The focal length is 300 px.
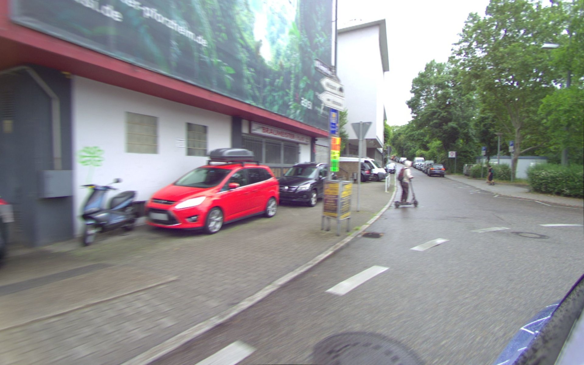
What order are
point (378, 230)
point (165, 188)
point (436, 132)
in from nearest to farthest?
point (165, 188) → point (378, 230) → point (436, 132)

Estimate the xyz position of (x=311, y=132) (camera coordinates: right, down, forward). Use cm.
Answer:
(126, -245, 1649)

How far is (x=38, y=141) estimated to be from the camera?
18.7ft

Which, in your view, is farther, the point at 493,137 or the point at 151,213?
the point at 493,137

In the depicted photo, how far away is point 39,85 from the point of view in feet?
18.6

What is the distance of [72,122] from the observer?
623 centimetres

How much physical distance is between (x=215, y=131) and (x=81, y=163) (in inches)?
180

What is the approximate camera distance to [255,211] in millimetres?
8809

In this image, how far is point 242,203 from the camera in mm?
8072

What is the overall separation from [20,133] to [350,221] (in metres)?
7.45

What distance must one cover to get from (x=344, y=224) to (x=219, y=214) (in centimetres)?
363

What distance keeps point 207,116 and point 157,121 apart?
2.01 meters

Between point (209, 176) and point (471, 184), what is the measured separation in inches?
931

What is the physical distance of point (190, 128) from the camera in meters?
9.42

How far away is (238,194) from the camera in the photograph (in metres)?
7.89

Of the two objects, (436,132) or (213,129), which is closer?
(213,129)

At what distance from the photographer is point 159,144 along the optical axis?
832 cm

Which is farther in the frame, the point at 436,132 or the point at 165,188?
the point at 436,132

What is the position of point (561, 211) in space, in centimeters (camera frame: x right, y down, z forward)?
(1027, 118, 1135)

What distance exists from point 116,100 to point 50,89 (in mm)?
1393

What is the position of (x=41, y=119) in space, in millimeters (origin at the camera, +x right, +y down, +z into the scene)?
(-4673, -1089, 5719)

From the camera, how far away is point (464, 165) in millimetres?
43629

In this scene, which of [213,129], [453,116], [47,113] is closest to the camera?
[47,113]
